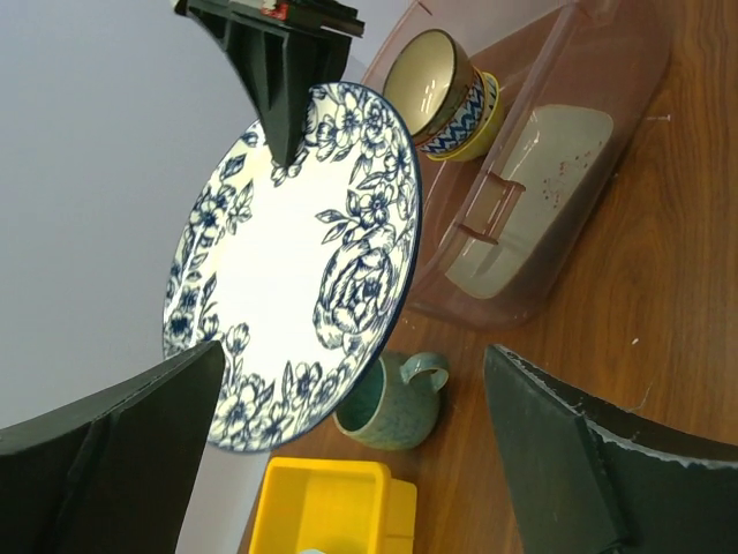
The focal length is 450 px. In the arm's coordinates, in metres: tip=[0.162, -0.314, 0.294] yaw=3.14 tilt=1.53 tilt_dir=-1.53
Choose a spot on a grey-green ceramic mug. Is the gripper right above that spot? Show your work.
Grey-green ceramic mug: pixel (388, 412)
Where the gripper would land: (702, 486)
Gap right in the picture: about -0.211 m
Gap up in the picture: about 0.098 m
Picture right, in the arm's axes = (cos(yaw), sin(yaw)) = (cos(3.14), sin(3.14)) = (-1.000, 0.002)
Picture up, in the arm's axes = (-sin(yaw), cos(yaw)) = (-0.002, -1.000)
Move = gap right * picture right + gap up * picture up = -0.211 * (-1.000, 0.002) + 0.098 * (-0.002, -1.000) = (0.211, -0.098) m
Goal = tip + move = (0.162, -0.314) + (0.211, -0.098) = (0.373, -0.412) m
Distance to move = sqrt(0.211^2 + (-0.098)^2) = 0.233 m
Lined up (within 0.02 m)? 0.233 >= 0.02, so no
